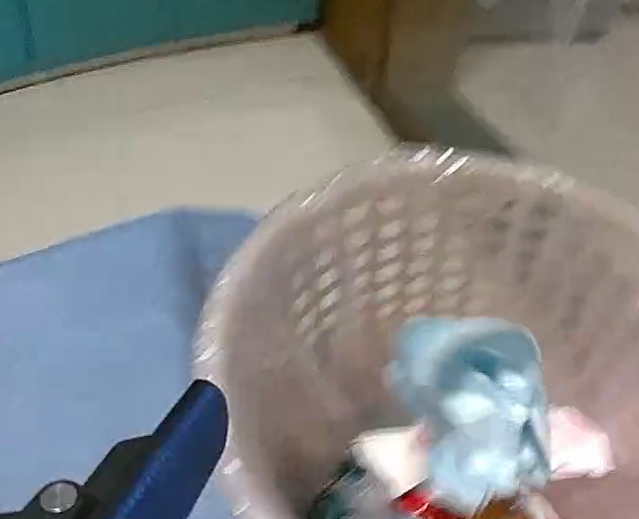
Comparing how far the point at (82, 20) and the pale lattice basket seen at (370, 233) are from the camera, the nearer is the pale lattice basket seen at (370, 233).
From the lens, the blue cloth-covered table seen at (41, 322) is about 0.296 m away.
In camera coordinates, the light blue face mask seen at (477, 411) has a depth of 0.178 m.
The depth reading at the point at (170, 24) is 1.365 m.
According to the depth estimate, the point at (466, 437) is 0.177 m from the camera.
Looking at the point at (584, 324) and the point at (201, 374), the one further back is the point at (584, 324).
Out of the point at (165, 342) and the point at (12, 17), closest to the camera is the point at (165, 342).
